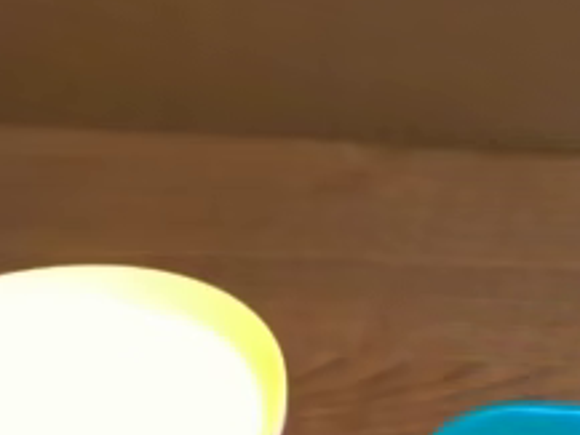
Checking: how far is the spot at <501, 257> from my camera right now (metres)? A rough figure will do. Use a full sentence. The depth of the spot at <501, 257> is 0.47 metres.
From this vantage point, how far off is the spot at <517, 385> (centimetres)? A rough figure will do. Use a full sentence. In this image, the depth of the spot at <517, 385> is roughly 37 centimetres.
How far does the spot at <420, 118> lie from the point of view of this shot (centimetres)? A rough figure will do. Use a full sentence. The depth of the spot at <420, 118> is 61 centimetres.
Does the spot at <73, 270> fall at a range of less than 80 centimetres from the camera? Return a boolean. True
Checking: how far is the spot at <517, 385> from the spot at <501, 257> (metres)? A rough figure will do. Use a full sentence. The vector from the spot at <517, 385> to the spot at <501, 257> has a length of 0.11 metres.
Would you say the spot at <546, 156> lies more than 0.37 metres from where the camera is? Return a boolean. True
